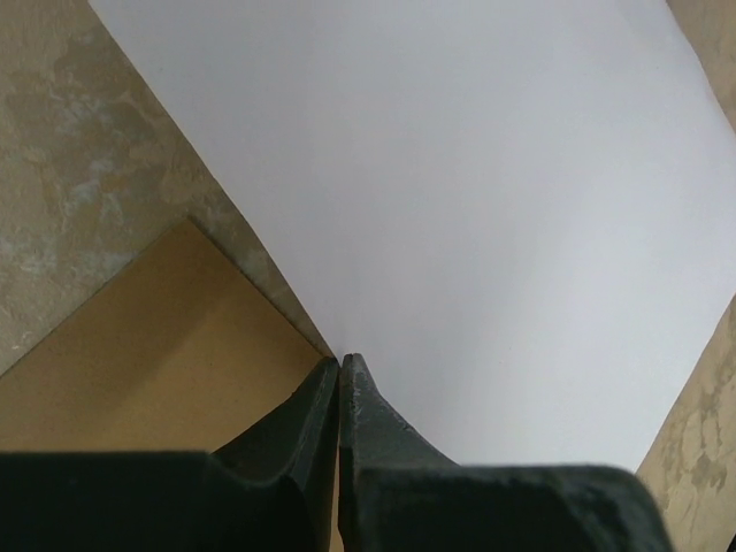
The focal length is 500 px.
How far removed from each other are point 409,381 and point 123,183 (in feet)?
0.470

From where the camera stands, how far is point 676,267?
315 millimetres

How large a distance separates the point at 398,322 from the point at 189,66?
133mm

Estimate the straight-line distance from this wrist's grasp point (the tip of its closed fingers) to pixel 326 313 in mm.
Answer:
63

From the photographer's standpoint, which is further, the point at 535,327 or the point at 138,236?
the point at 535,327

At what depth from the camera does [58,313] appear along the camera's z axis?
0.566 ft

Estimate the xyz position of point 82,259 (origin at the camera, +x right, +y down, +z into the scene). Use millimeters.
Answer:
(-102, -6, 174)

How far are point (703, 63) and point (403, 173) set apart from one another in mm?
242

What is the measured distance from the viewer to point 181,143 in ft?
0.609

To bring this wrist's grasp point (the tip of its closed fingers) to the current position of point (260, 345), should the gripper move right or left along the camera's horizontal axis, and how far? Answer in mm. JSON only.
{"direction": "left", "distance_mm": 36}

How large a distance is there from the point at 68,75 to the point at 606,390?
303 millimetres

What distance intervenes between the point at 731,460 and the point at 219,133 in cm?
43.7

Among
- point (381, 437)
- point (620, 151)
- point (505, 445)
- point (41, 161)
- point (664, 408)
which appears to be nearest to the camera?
point (381, 437)

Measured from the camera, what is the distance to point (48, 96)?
16.6 centimetres

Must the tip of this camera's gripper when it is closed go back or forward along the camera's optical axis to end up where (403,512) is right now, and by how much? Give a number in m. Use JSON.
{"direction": "back", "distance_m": 0.117}

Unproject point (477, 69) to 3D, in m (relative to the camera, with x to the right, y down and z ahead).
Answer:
(0.052, -0.097, 0.233)

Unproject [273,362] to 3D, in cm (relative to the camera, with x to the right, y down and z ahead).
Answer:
(-3.9, 3.6, 20.5)

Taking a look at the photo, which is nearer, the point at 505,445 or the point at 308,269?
the point at 308,269

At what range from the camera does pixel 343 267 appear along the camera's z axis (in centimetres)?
21.1

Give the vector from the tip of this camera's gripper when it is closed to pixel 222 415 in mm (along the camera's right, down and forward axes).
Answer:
(-51, 30, 49)

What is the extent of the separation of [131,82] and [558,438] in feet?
0.863

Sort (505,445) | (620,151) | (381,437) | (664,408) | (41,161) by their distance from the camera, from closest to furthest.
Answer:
(381,437) → (41,161) → (505,445) → (620,151) → (664,408)

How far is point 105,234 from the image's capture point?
17.7cm

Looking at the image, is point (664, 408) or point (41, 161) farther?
point (664, 408)

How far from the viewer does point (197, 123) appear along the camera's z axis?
18.6cm

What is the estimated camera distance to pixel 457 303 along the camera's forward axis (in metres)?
0.235

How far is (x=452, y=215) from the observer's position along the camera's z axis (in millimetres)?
232
